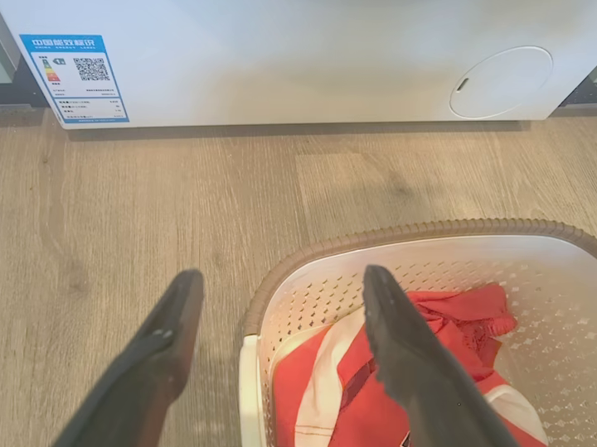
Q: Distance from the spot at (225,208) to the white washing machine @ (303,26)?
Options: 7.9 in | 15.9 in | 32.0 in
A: 7.9 in
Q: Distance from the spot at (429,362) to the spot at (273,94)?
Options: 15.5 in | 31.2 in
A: 15.5 in
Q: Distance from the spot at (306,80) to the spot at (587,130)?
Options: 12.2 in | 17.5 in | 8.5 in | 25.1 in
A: 17.5 in
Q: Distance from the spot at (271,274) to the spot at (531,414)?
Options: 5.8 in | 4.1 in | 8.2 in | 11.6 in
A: 8.2 in
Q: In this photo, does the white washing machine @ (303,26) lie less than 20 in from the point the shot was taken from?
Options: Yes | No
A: Yes
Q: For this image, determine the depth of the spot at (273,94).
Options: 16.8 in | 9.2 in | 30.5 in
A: 16.8 in
